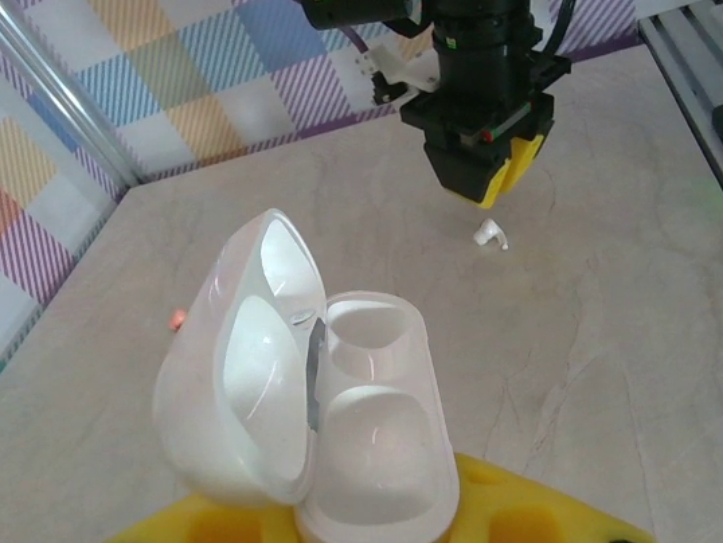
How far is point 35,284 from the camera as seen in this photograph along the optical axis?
671 mm

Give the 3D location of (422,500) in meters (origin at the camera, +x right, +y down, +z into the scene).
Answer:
(0.008, 0.029, 0.065)

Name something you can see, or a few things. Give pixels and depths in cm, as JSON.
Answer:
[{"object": "white rounded case", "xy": [350, 422], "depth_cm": 7.5}, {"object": "white earbud", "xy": [489, 233], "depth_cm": 42.4}]

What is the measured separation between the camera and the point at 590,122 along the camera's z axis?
0.493 m

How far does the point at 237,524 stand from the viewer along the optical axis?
0.067m

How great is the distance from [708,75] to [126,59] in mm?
684

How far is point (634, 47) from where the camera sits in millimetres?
553

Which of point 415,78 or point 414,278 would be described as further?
point 414,278

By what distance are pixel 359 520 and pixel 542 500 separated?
0.024 metres

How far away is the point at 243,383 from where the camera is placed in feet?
0.218

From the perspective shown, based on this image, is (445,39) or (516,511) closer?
(516,511)

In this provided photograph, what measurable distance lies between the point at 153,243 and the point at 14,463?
11.10 inches

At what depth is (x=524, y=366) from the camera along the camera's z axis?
1.109ft

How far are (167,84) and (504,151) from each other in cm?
55.8

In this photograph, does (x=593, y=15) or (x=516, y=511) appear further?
(x=593, y=15)

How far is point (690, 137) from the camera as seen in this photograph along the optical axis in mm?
429

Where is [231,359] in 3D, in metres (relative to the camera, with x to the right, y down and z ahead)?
(-0.016, 0.011, 0.066)

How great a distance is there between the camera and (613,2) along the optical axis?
582mm
